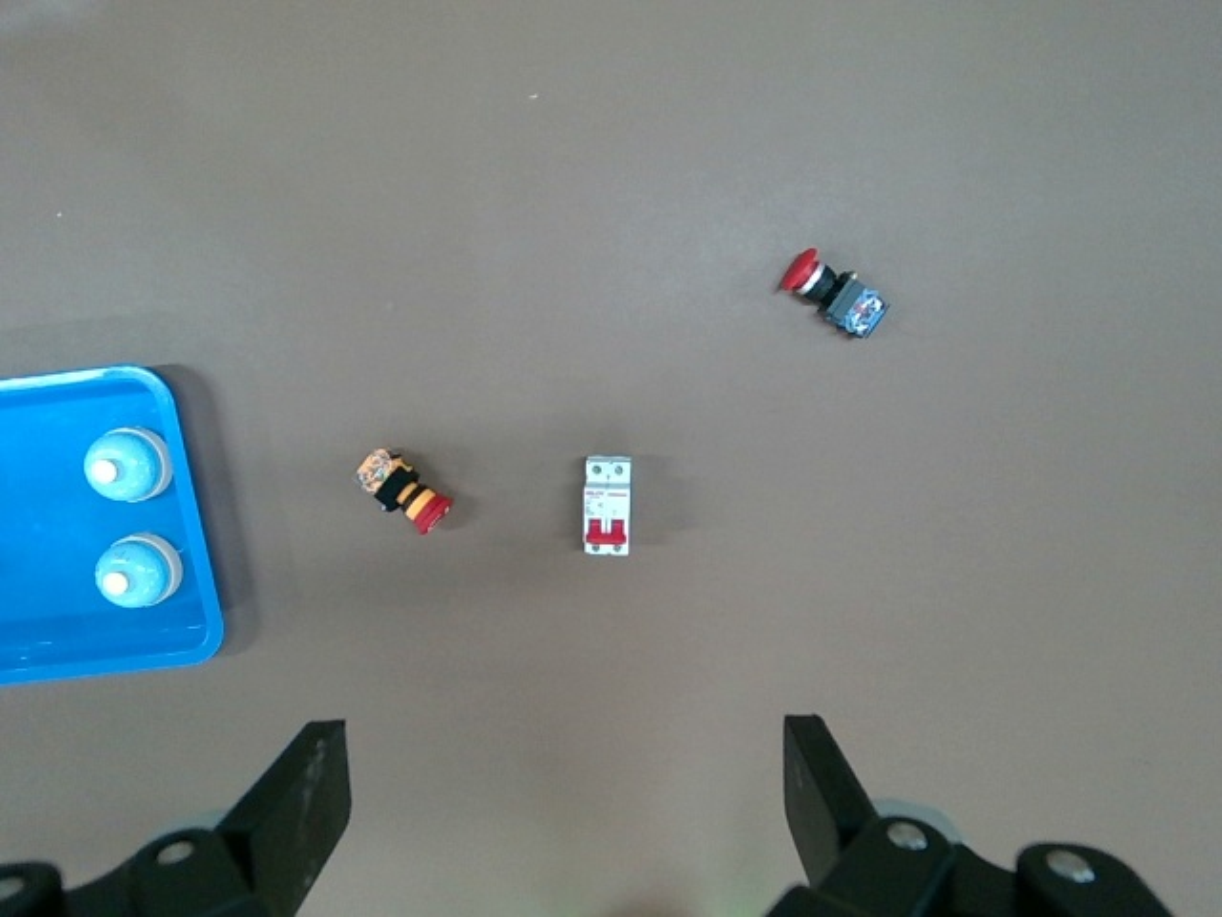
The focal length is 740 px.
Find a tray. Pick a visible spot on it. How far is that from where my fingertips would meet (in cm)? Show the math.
Where the fingertips would meet: pixel (566, 730), depth ≈ 16.4 cm
Tray: pixel (62, 631), depth ≈ 67.1 cm
Forward = object depth - fingertip depth = 67.1 - 16.4 = 50.7 cm
Right of the fingertips ≈ -49.7 cm
Down from the fingertips ≈ 9.6 cm
Total distance = √(forward² + right² + down²) = √(50.7² + (-49.7)² + 9.6²) = 71.6 cm
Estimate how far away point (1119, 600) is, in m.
0.637
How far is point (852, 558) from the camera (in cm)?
63.8
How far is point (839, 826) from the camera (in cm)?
11.4
